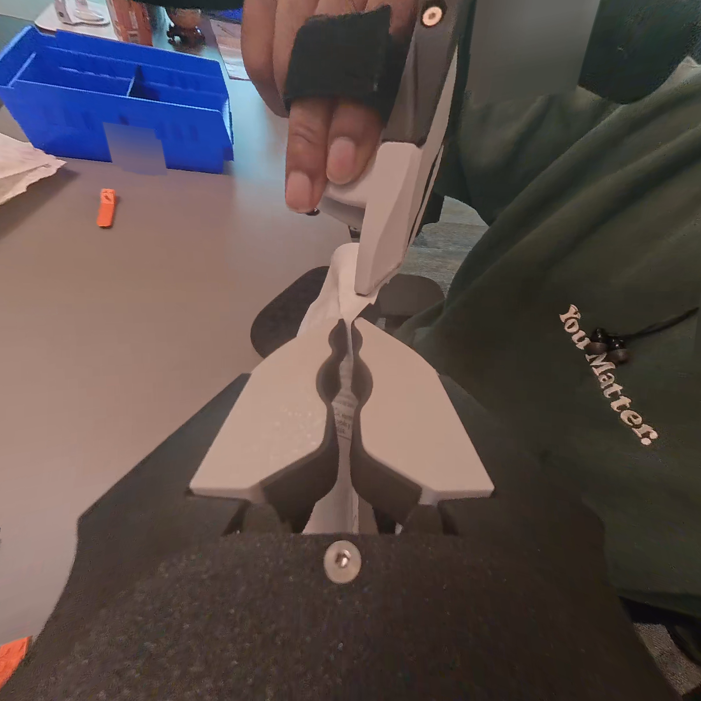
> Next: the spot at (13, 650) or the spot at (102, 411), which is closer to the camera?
spot at (13, 650)
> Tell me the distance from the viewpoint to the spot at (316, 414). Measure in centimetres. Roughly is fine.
8
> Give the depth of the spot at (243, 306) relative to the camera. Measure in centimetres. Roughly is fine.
42
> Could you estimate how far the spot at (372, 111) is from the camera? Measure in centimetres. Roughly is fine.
11
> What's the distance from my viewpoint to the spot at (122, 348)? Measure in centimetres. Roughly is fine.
35
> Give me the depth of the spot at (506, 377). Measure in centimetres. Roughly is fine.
30
